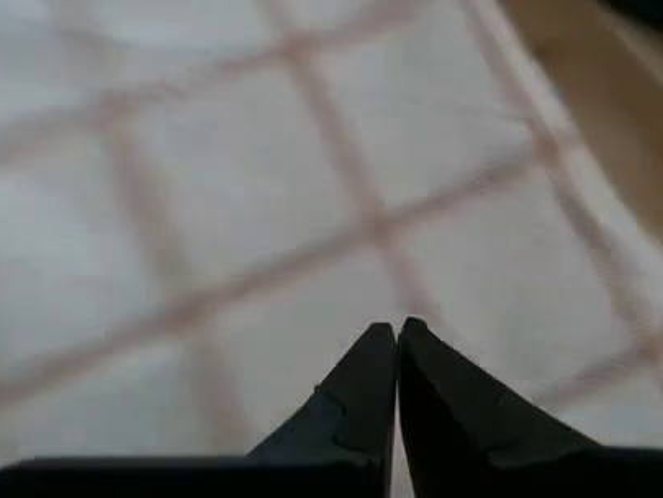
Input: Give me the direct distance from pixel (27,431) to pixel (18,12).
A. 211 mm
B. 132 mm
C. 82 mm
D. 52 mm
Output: B
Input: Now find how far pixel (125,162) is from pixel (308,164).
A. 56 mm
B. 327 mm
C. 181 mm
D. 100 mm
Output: A
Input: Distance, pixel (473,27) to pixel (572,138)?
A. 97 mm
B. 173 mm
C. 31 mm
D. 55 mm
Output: D
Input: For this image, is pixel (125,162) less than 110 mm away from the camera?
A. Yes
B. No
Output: B
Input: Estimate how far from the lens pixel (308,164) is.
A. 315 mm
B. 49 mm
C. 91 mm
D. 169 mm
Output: D
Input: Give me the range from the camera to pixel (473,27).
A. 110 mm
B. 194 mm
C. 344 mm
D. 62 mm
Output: B
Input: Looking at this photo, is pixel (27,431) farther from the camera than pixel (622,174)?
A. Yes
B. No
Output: B
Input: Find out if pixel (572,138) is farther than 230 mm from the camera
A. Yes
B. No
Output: B
